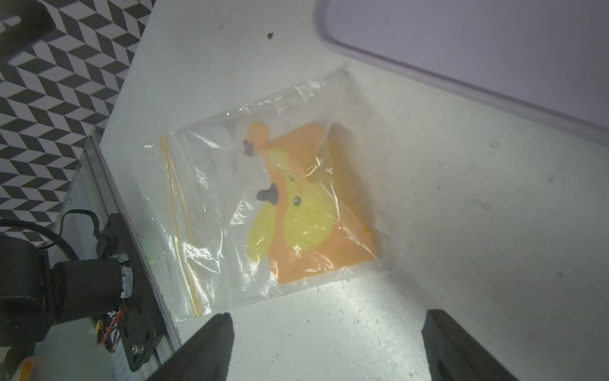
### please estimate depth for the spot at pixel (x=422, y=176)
5.5 inches from the camera.

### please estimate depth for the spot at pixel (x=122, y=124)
15.1 inches from the camera.

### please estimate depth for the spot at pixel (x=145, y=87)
14.0 inches from the camera.

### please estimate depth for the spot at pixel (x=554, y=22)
4.5 inches from the camera.

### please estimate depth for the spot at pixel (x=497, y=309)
4.5 inches from the camera.

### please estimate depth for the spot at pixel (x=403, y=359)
5.2 inches from the camera.

